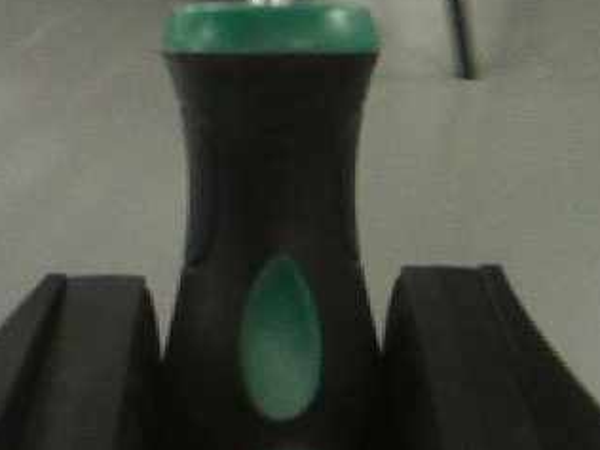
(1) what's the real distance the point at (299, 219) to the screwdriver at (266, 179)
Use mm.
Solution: The distance is about 6 millimeters.
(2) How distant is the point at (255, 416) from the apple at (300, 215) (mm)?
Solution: I don't see the apple anywhere in the frame.
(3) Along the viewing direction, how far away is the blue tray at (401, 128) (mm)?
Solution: I can't answer that: there isn't a blue tray in the photo.
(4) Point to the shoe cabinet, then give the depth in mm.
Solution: I can't find the shoe cabinet in this picture.
